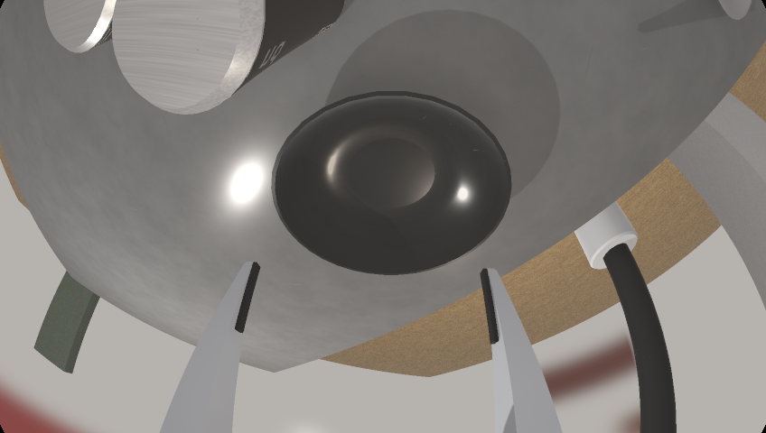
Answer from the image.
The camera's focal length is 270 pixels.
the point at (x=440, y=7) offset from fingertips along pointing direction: 13.1 cm
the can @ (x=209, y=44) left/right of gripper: left
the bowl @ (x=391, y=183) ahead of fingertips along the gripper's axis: 11.7 cm
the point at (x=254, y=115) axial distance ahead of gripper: 12.4 cm
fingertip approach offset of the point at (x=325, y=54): 12.8 cm
